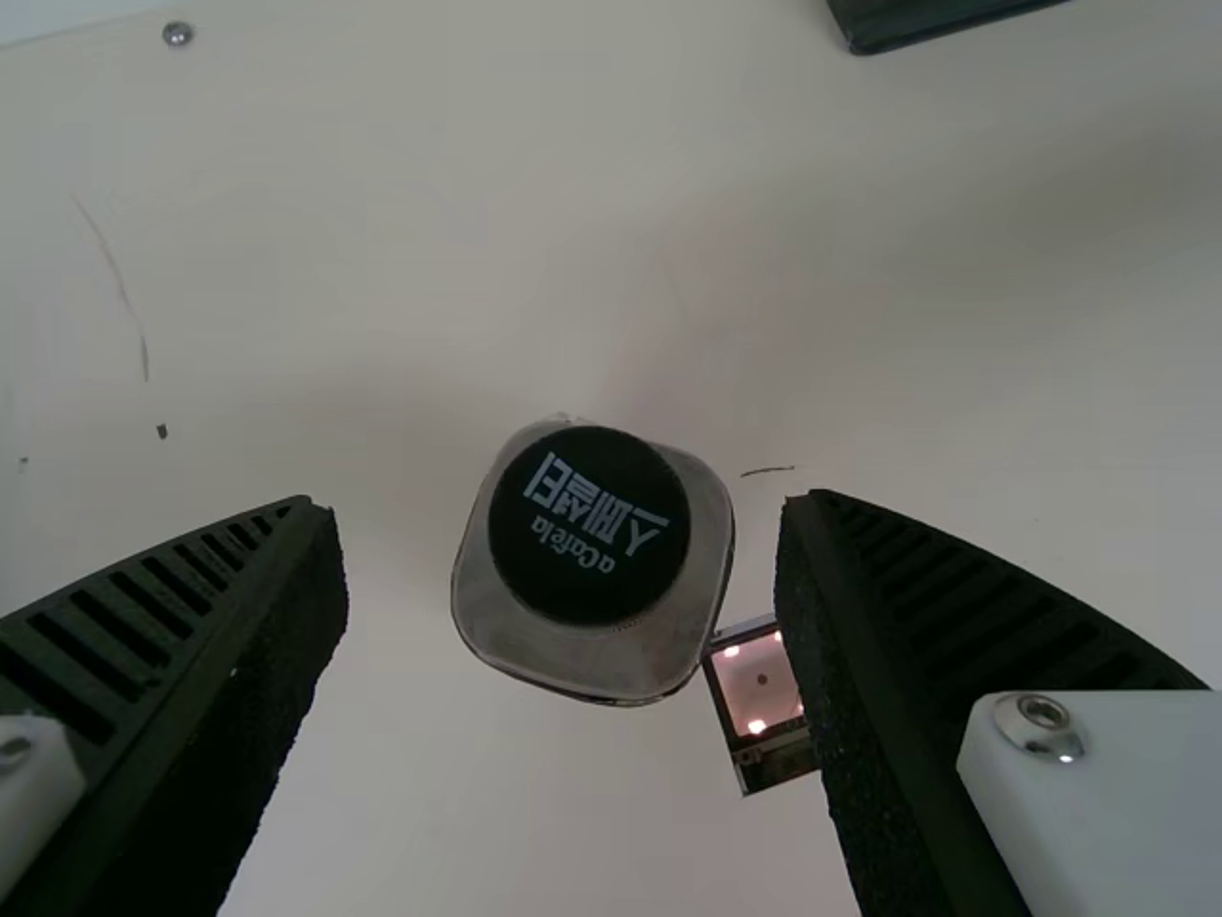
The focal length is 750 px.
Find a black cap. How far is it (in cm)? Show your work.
Pixel: (587, 516)
Edges: (489, 526), (688, 526)
Apparent size = 688 - 489 = 199 px
Real size ≈ 3.8 cm
Depth = focal length · real size / apparent size = 750 · 3.8 / 199 = 14.3 cm
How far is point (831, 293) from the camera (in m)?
0.335
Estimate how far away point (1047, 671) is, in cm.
7.9
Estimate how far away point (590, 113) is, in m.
0.359
